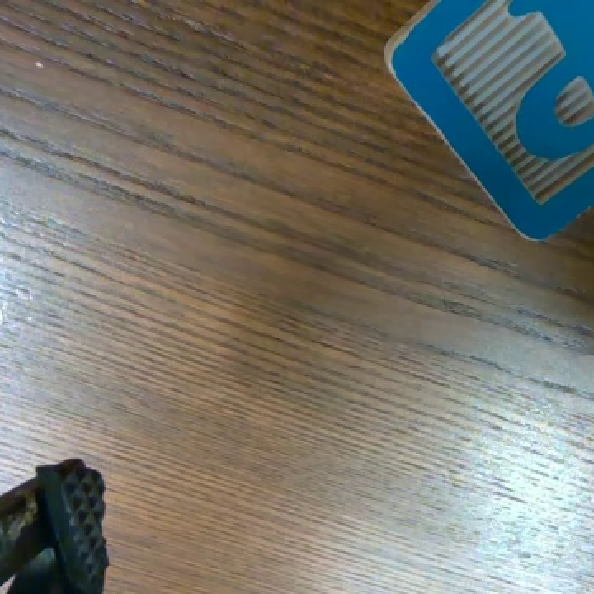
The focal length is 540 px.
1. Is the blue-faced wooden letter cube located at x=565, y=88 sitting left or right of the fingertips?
For the blue-faced wooden letter cube located at x=565, y=88, it's right.
